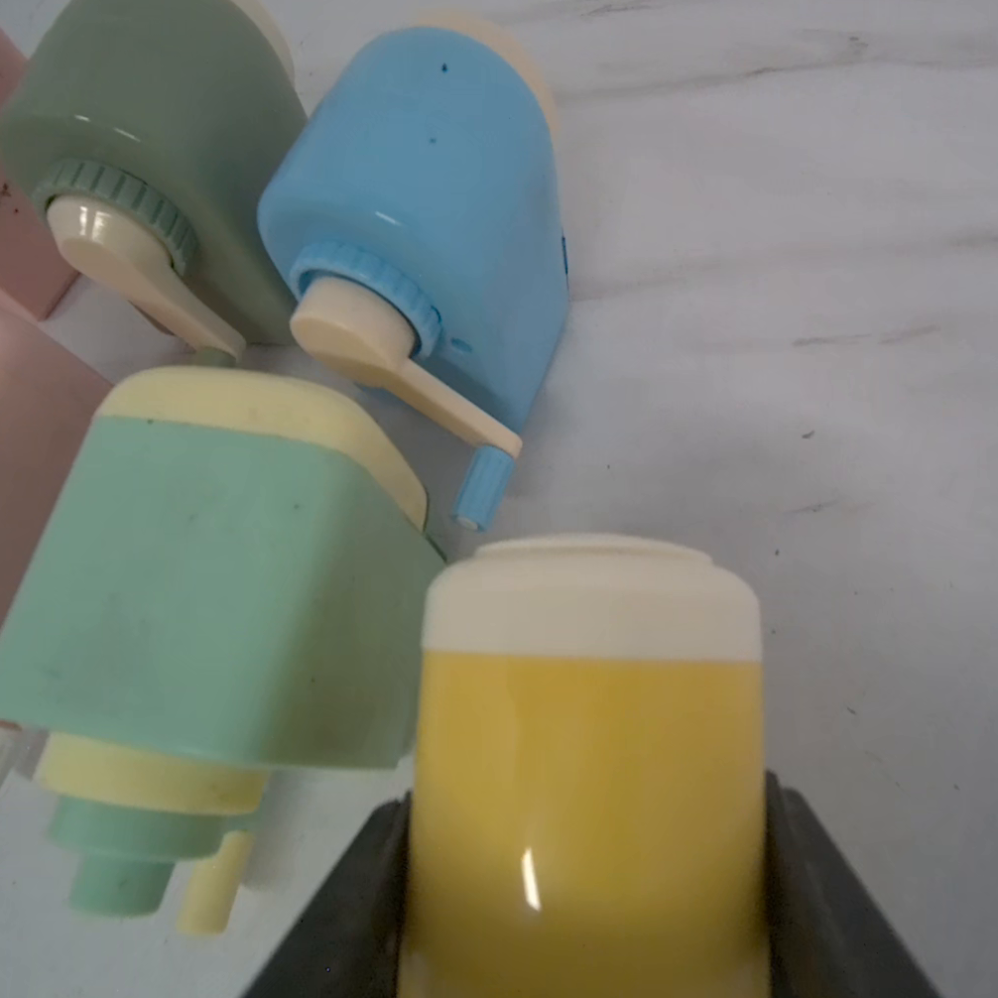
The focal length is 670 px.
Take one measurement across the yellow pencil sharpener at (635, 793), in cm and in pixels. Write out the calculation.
Real size ~ 4.2 cm
Edges: (413, 793), (764, 793)
Size in the image = 764 - 413 = 351 px
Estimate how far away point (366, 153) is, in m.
0.139
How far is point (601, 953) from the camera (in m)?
0.069
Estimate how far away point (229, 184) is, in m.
0.169
